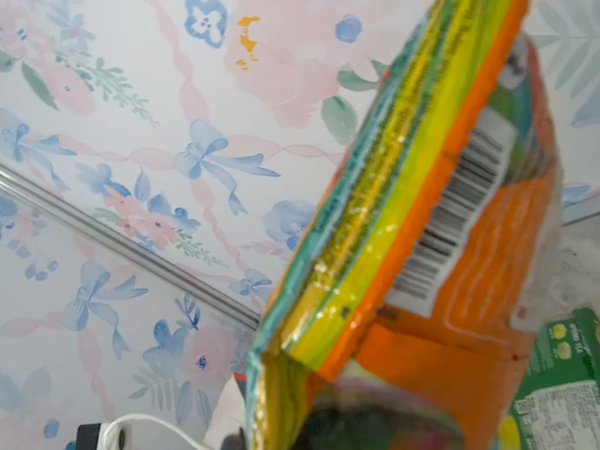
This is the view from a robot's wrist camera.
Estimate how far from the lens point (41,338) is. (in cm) 84.4 centimetres
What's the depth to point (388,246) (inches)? 3.0 inches
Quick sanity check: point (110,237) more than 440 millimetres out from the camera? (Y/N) Y
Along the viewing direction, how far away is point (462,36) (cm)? 7.6 centimetres
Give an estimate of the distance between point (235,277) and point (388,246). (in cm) 94.8 centimetres
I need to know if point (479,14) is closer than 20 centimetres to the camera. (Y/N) Y
